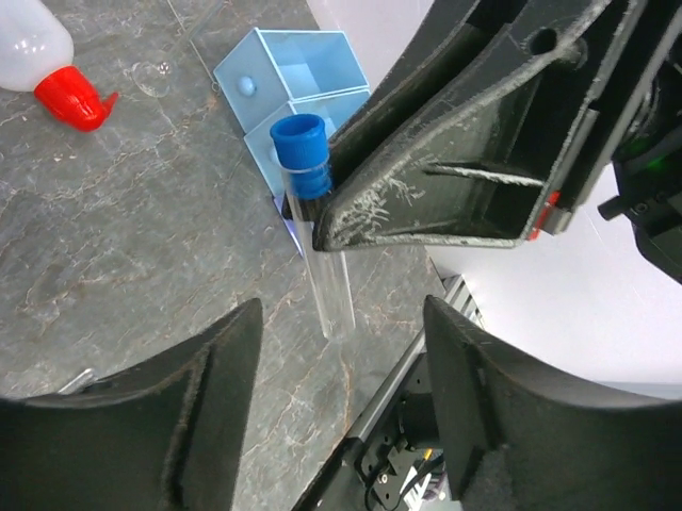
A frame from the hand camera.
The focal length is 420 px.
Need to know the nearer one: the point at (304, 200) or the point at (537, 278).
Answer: point at (304, 200)
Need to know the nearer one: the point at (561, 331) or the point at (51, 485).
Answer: point at (51, 485)
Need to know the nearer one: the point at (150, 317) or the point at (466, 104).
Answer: point at (466, 104)
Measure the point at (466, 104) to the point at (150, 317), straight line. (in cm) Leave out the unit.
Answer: 29.1
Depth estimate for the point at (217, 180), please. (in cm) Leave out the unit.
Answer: 40.3
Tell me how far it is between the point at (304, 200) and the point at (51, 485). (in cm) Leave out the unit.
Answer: 7.3
